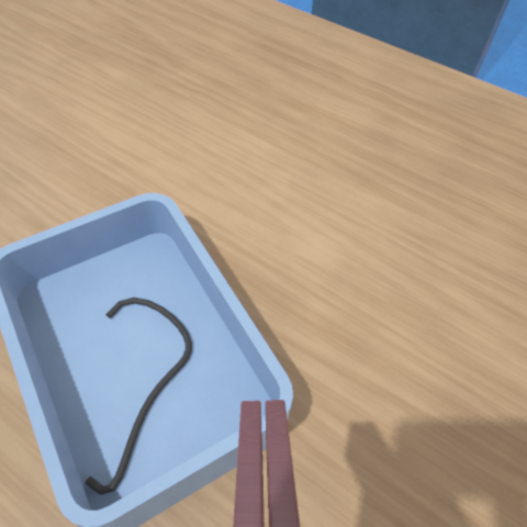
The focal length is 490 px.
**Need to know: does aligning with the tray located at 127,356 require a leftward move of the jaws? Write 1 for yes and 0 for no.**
1

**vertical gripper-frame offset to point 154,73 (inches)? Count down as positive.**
-5.4

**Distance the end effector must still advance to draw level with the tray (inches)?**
5.4

